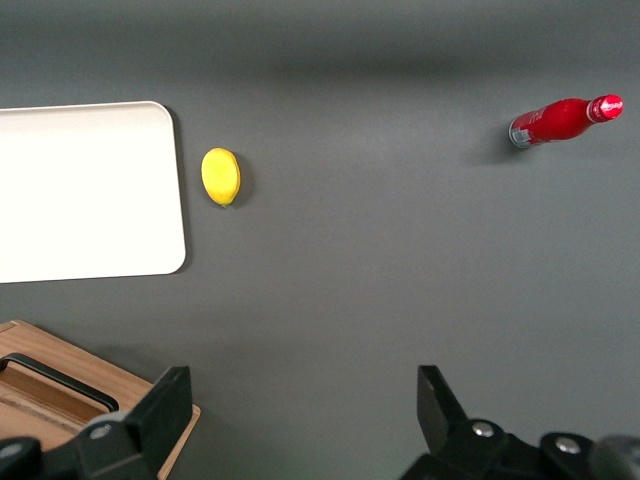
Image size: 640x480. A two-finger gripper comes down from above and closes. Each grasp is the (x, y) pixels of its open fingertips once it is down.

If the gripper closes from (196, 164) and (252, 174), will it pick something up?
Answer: Yes

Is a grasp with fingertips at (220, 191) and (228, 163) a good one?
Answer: No

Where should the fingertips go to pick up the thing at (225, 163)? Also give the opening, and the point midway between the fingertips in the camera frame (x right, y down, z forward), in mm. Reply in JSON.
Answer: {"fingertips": [[200, 177], [248, 177]], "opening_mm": 74, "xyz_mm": [-156, -98, 601]}

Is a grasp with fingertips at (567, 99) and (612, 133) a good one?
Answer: Yes

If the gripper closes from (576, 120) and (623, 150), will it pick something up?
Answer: No

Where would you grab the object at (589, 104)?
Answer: [[589, 132], [594, 90]]

